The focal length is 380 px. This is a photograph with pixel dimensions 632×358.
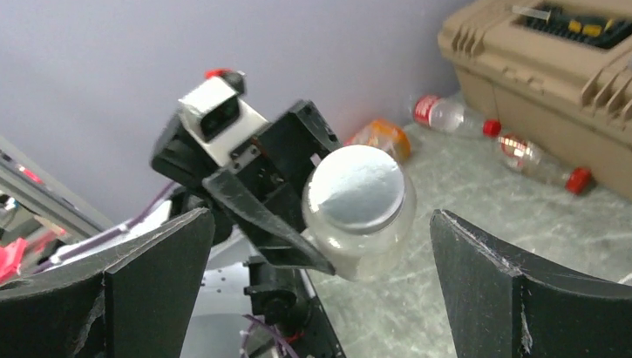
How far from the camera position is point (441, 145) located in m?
0.771

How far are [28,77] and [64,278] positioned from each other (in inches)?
27.08

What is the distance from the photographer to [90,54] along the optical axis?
616 mm

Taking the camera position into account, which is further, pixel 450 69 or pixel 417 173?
pixel 450 69

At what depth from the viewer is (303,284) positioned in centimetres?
70.3

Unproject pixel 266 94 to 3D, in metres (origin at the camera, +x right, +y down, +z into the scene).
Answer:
(-0.096, -0.165, 0.740)

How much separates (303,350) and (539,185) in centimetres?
47.2

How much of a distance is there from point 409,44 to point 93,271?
0.797 m

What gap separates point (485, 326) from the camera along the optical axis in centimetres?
9.4

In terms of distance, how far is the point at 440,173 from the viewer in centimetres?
72.4

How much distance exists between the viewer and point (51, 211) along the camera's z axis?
67.4 cm

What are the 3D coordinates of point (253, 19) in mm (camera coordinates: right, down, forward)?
(-109, -279, 659)

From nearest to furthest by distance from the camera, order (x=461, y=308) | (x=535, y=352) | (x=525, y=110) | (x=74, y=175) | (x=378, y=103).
1. (x=535, y=352)
2. (x=461, y=308)
3. (x=525, y=110)
4. (x=74, y=175)
5. (x=378, y=103)

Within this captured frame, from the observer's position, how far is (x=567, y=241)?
53.3 cm

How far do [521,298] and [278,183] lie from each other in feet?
0.941

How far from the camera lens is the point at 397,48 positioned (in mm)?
778

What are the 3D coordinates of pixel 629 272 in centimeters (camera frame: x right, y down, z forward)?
(41.2, 12.3, 47.2)

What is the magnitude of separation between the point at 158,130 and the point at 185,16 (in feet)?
0.699

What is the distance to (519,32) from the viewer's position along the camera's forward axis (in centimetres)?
54.9

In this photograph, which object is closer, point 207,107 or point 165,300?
point 165,300

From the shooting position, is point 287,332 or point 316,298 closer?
point 287,332

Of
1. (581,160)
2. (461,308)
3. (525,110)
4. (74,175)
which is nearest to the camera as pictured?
(461,308)

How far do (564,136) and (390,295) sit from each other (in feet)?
1.209
